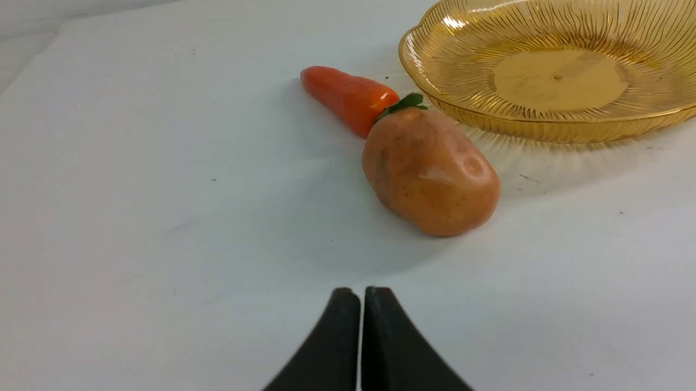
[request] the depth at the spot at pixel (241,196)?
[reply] Approximately 344 millimetres.
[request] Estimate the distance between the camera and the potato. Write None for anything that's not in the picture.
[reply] 253 millimetres, roughly.
